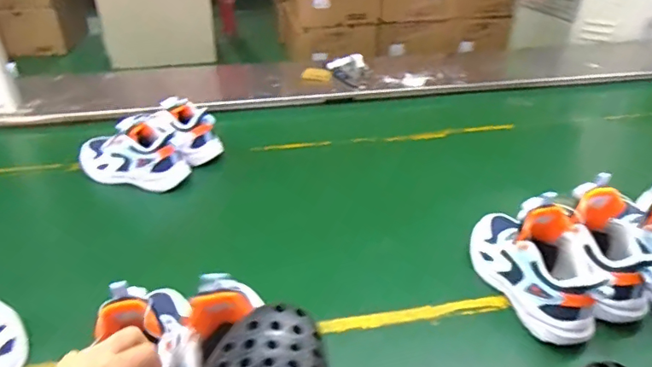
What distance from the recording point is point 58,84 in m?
1.193

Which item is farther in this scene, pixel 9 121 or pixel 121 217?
pixel 9 121

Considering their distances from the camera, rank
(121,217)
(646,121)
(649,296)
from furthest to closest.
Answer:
1. (646,121)
2. (121,217)
3. (649,296)

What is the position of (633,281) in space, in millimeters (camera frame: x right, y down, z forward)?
(355, 113, 560)

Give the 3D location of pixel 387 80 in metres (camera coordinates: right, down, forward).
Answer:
(0.150, -0.249, 1.177)

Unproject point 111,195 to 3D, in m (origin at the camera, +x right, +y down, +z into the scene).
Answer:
(-0.377, 0.022, 0.854)

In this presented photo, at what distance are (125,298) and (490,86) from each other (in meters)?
0.992

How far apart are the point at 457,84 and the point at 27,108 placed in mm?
966

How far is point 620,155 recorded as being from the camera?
1.027 metres

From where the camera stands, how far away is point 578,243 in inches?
23.12

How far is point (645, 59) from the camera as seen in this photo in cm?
150.5

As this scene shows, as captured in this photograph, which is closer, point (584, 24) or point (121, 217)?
point (121, 217)

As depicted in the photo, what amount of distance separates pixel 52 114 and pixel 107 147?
0.311m

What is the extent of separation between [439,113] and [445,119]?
0.018 m

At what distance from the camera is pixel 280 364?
27.6cm

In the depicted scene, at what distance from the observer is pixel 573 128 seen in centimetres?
110.2

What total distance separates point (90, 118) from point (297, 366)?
92.6 cm

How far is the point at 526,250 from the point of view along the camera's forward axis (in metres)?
0.585

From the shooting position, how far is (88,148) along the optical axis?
2.919ft

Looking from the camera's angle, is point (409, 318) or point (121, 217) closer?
point (409, 318)

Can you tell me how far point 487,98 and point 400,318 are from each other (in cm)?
72.2

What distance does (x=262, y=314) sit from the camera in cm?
30.9

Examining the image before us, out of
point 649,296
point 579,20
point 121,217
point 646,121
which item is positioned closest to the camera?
point 649,296
